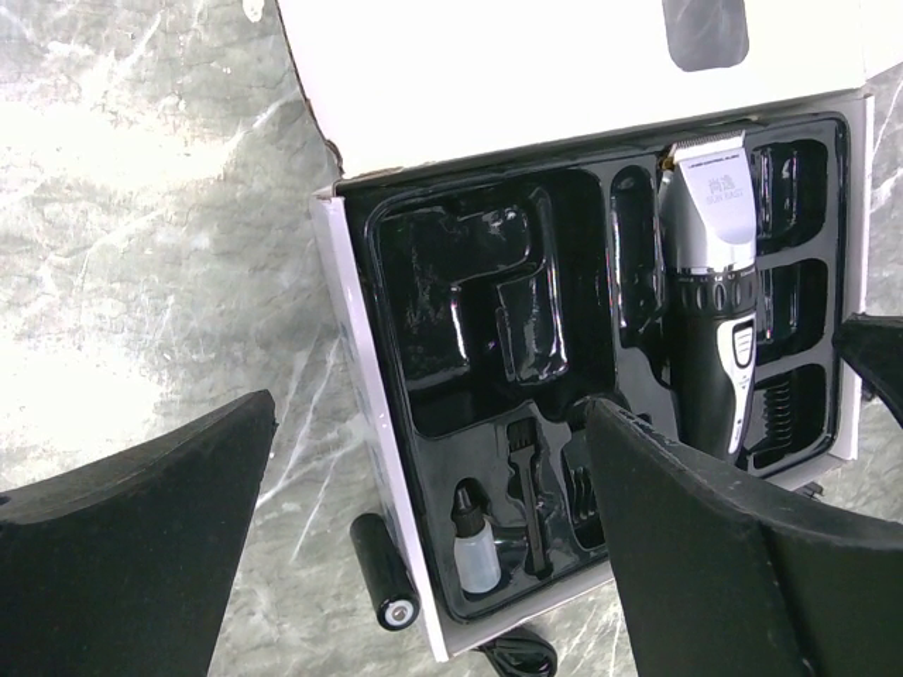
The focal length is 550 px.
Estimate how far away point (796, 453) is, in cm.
31.8
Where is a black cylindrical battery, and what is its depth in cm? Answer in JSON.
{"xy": [397, 605], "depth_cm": 22.3}
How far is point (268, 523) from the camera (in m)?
0.27
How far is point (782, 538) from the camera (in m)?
0.06
